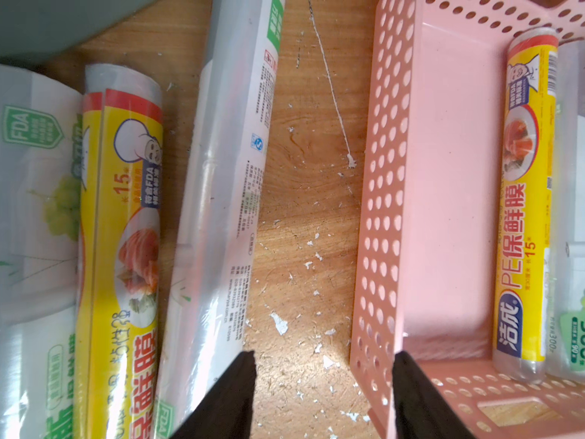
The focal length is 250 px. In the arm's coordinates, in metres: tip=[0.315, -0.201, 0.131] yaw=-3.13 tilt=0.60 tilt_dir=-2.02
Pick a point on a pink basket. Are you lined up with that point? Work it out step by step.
Pink basket: at (425, 274)
Going straight down, the gripper lands at: (278, 295)
Offset right in the image ≈ 0.138 m
Offset up in the image ≈ 0.010 m
Image right, in the arm's axes = (cos(yaw), sin(yaw)) = (cos(-3.13), sin(-3.13)) = (-1.000, -0.012)
Image up, in the arm's axes = (-sin(yaw), cos(yaw)) = (0.012, -1.000)
Move = offset right × image right + offset up × image up = 0.138 × (-1.000, -0.012) + 0.010 × (0.012, -1.000) = (-0.138, -0.012) m
Target = tip + move = (0.315, -0.201) + (-0.138, -0.012) = (0.177, -0.213) m
Length of the move = √((-0.138)² + (-0.012)²) = 0.139 m
Lined up (within 0.02 m)? 0.139 ≥ 0.02, so no
